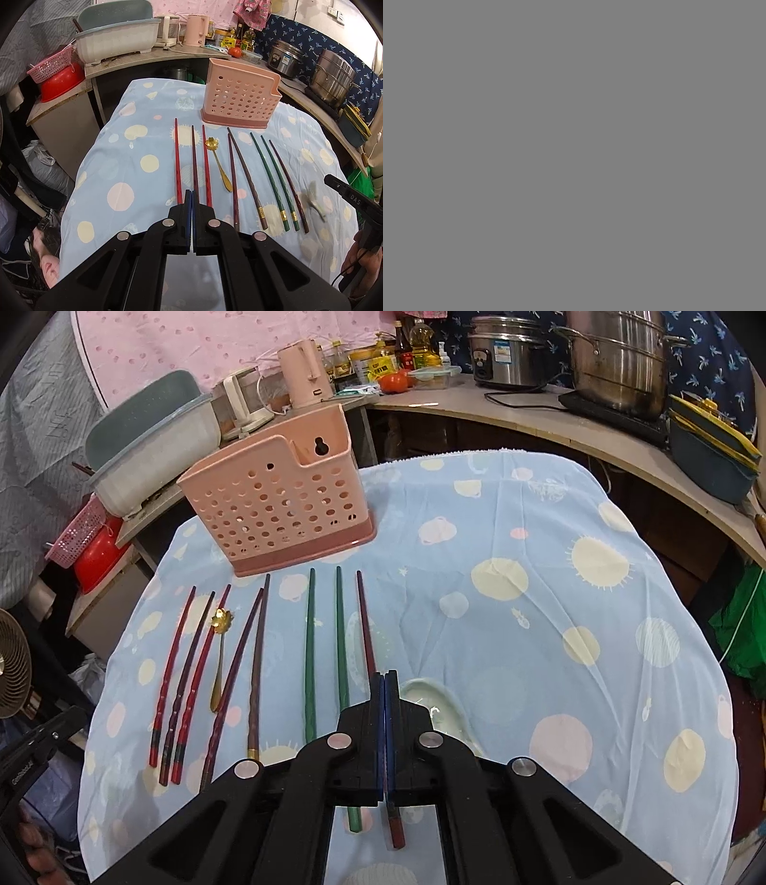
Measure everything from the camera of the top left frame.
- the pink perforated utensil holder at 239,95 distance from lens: 0.287 m.
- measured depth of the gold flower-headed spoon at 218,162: 0.274 m.
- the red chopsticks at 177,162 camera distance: 0.261 m.
